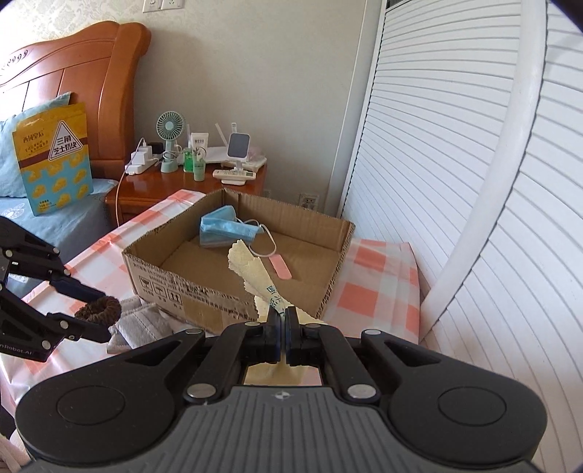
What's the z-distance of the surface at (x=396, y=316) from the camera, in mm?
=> 374mm
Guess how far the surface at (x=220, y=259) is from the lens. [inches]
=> 16.2in
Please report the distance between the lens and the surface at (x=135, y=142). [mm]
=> 962mm
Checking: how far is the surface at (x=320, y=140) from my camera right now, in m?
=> 1.006m
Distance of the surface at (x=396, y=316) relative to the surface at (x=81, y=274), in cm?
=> 50.5cm
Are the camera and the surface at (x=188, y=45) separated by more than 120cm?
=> No
